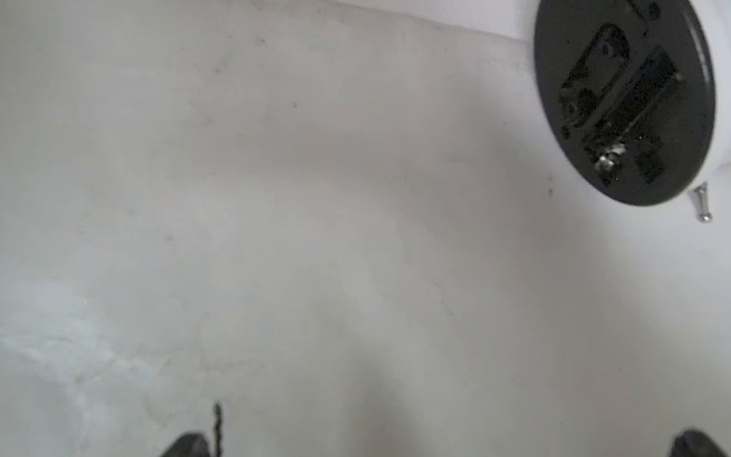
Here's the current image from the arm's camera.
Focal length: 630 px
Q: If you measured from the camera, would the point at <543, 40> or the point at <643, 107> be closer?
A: The closer one is the point at <643, 107>.
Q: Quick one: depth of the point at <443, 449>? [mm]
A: The camera is 180 millimeters from the point at <443, 449>.
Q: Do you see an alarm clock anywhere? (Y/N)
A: Y.
